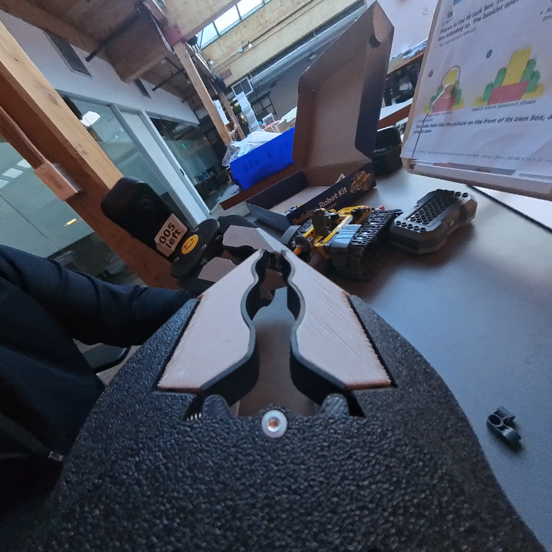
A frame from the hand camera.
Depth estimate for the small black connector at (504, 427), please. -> 5.6 in
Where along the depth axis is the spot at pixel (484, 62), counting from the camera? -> 9.8 in
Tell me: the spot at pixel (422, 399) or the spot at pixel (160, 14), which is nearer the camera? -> the spot at pixel (422, 399)
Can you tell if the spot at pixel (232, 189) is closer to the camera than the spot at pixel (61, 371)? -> no
